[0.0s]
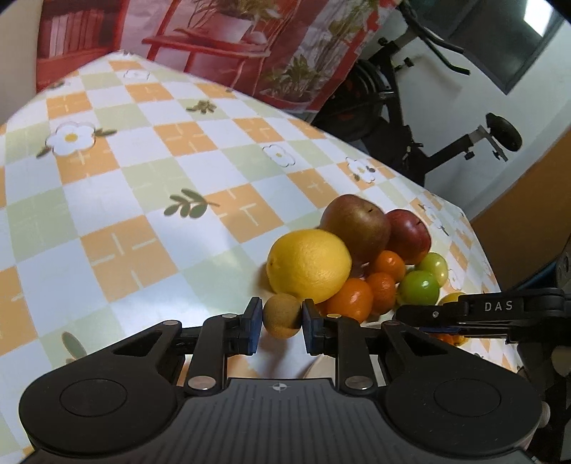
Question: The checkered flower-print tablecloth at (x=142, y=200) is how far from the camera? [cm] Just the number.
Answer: 19.3

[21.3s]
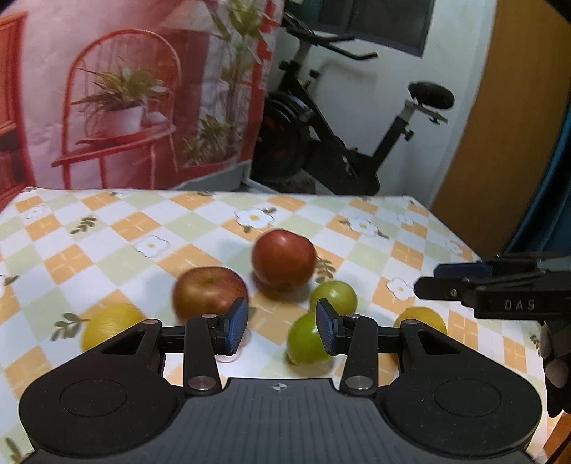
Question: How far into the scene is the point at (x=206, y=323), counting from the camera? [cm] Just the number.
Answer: 9.9

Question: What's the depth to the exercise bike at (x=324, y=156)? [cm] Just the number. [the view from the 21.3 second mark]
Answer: 124.0

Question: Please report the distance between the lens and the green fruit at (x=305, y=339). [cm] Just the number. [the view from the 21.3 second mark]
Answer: 20.3

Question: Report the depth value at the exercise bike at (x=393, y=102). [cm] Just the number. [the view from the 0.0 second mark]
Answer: 109.5

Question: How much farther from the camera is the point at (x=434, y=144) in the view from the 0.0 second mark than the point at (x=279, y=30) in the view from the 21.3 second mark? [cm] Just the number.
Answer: 19.9

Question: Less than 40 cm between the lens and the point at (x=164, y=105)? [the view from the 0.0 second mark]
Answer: Yep.

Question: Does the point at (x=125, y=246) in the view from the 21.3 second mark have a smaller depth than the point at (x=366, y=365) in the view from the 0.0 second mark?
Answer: Nope.

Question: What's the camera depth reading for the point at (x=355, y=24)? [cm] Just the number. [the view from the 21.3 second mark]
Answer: 115.1

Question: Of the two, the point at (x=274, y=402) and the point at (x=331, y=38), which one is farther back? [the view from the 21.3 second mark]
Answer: point at (x=331, y=38)

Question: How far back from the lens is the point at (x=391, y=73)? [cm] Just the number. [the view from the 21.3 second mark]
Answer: 110.7

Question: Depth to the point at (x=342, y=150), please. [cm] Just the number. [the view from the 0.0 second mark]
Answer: 41.9

